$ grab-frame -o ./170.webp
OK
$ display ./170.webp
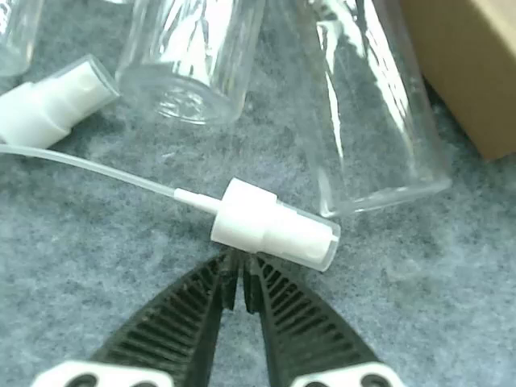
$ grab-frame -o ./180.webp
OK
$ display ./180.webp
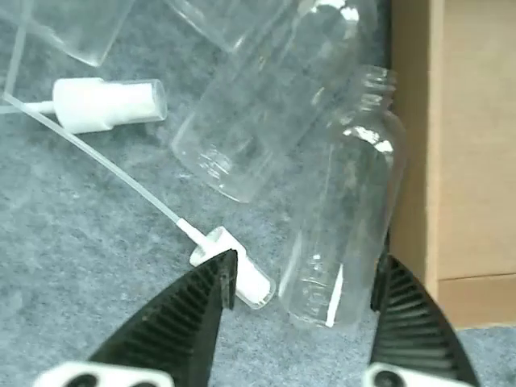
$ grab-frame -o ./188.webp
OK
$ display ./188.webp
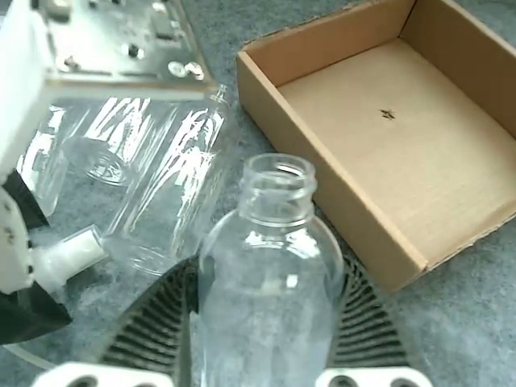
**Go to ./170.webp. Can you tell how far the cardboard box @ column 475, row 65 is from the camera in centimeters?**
12.5

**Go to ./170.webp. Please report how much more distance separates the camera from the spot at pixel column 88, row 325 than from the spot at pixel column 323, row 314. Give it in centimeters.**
3.8

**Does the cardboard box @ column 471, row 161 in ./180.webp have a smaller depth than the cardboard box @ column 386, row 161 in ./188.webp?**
yes

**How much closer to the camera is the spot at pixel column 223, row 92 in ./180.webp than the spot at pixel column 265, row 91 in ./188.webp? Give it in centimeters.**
3.1

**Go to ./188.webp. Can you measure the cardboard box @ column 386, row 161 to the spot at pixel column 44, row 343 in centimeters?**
20.7

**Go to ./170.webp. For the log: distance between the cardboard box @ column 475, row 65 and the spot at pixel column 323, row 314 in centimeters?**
9.9

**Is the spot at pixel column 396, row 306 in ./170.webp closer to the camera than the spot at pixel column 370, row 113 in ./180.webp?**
yes

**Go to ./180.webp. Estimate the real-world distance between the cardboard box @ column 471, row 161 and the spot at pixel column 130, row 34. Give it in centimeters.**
17.3

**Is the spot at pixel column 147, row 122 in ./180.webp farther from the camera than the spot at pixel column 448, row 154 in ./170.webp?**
yes

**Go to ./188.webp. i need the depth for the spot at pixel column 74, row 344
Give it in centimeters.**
16.7

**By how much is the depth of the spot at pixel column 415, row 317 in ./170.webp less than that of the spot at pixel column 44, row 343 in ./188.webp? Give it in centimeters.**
3.6

